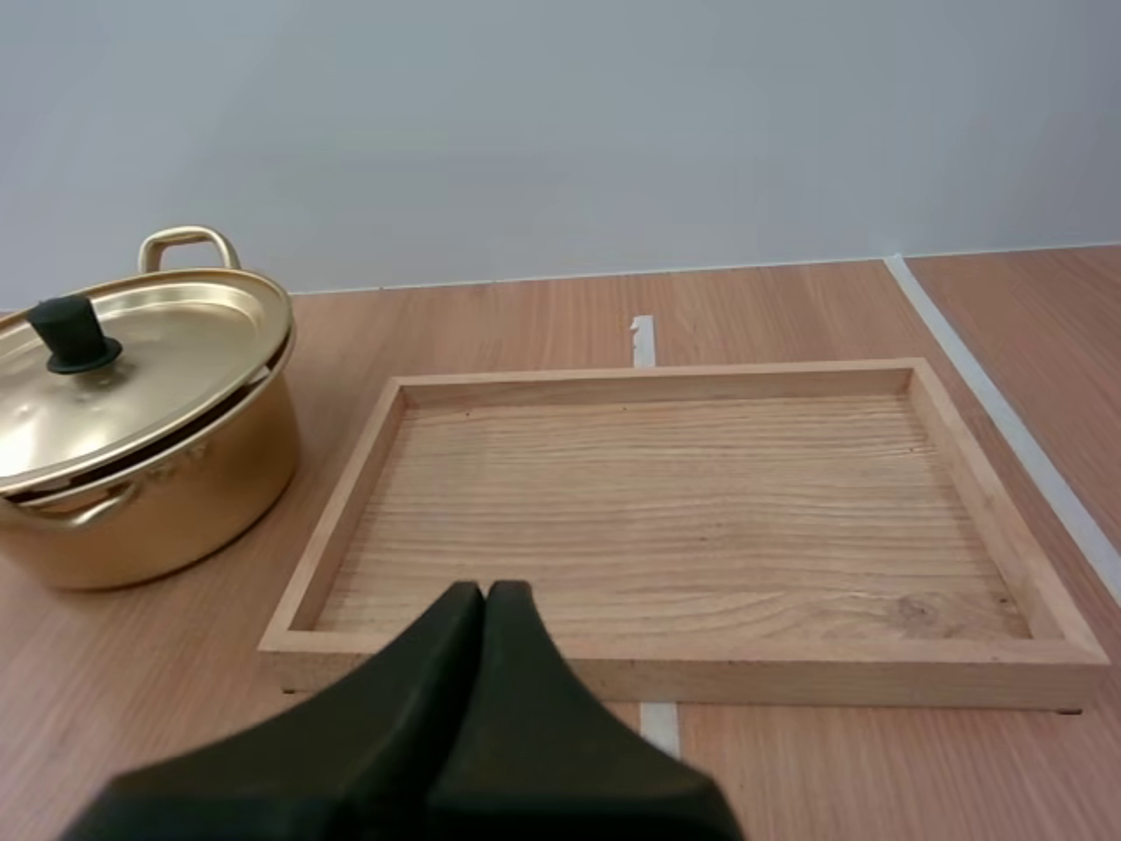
### Judging by the photo, is the wooden tray located at 745,533 more to the left or more to the right than the black knob?
Right

### In the photo, does the pot located at 149,442 lie right or left of the wooden tray located at 745,533?
Left

### Going by the picture alone, is the black knob up or down from the wooden tray located at 745,533? One word.
Up

